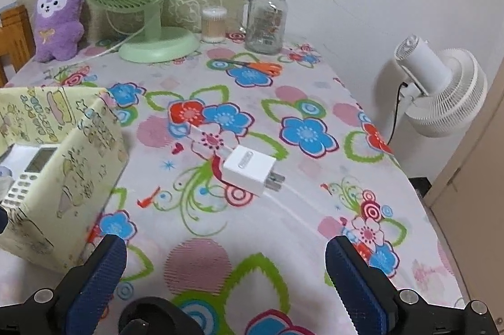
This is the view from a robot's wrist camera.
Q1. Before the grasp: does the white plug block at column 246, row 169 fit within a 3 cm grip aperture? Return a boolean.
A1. False

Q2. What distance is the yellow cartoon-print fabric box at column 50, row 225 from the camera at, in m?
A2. 0.171 m.

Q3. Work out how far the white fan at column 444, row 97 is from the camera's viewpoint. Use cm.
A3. 53.2 cm.

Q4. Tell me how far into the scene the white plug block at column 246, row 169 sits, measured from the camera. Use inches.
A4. 10.9 in.

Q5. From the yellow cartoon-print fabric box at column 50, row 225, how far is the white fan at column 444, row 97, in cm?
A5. 80.2 cm.

